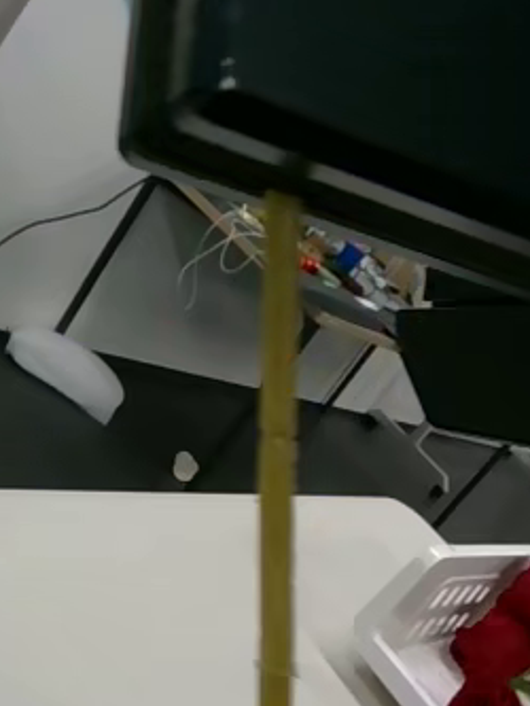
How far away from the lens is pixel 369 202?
0.070m

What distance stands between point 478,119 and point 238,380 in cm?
320.9

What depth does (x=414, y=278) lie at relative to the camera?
9.623ft

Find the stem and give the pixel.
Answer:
(274, 634)

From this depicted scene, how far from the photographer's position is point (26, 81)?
6.566 feet

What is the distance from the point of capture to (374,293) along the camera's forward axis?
2594 millimetres

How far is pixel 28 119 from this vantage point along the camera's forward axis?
2.063m

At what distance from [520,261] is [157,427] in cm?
258.3

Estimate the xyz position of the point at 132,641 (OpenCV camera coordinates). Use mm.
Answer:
(-89, 194, 544)

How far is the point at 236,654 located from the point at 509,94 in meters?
0.591

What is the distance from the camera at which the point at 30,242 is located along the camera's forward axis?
230.6 centimetres

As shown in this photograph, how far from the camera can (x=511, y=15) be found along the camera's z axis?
0.068 meters

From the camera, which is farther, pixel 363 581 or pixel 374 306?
pixel 374 306

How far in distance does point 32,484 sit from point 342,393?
6.941 feet

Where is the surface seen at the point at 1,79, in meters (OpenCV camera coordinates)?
(-0.609, -0.630, 1.957)

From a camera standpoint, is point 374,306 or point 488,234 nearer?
point 488,234

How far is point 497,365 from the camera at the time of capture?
0.118 meters

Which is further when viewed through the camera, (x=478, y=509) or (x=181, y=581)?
(x=478, y=509)
